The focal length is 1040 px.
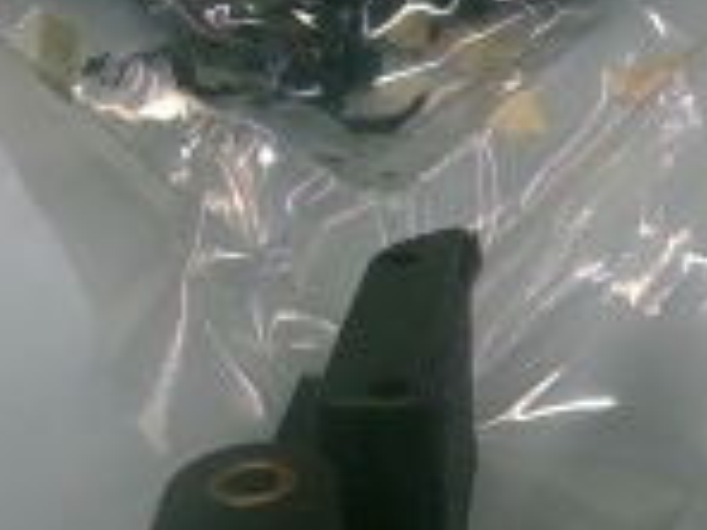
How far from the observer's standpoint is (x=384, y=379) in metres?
0.077

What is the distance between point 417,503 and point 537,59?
2.61 inches

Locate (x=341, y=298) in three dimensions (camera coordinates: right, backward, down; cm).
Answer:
(-0.1, -10.6, 0.3)

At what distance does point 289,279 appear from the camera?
0.352 ft

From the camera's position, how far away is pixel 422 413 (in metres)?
0.074

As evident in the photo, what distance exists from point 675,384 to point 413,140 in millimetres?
39

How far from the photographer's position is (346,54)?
11.3cm

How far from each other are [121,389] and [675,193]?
6.3cm

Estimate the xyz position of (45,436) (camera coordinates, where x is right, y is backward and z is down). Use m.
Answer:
(-0.031, -0.111, 0.018)

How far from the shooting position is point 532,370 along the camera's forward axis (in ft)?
0.337

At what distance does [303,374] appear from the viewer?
10.1 centimetres

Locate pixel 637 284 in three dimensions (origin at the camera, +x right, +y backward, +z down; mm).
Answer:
(30, -108, 2)

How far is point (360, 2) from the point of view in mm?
115

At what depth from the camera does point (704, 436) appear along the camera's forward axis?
3.86 inches

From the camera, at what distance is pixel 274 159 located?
11.3cm

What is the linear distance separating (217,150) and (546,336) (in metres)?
0.040
